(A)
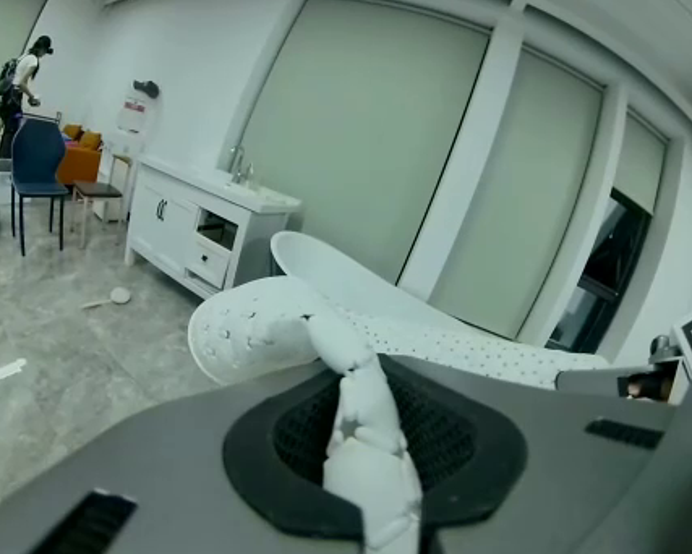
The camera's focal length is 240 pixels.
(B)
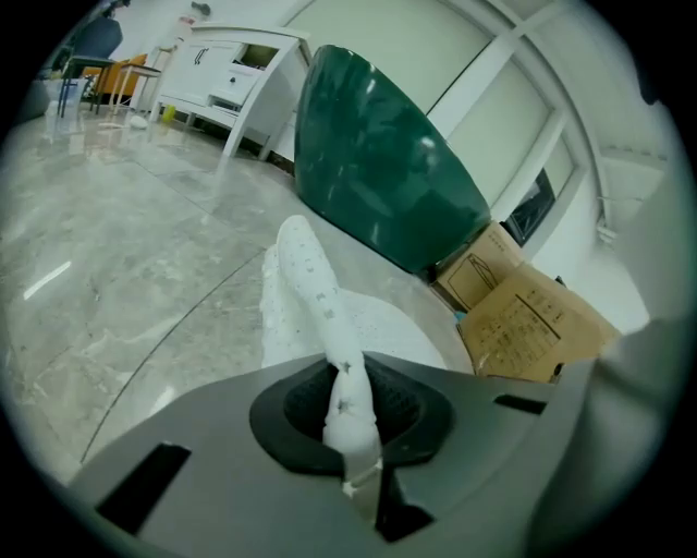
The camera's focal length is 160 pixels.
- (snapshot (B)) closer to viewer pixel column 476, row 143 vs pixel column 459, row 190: pixel column 459, row 190
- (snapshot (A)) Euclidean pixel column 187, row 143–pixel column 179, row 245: 1.0 meters
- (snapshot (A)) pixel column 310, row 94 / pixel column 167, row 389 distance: 1.9 meters
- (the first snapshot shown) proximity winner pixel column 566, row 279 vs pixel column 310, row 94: pixel column 566, row 279
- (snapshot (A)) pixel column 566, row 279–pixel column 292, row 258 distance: 1.7 meters
